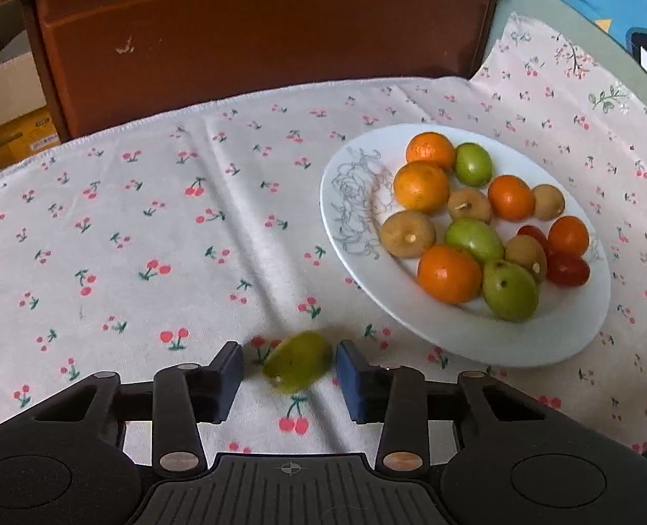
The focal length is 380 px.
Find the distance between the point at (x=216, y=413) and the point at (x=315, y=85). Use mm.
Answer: approximately 306 mm
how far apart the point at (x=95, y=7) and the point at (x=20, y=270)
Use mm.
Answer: approximately 190 mm
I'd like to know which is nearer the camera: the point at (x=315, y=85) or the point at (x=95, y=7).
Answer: the point at (x=95, y=7)
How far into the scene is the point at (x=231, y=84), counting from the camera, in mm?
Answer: approximately 294 mm
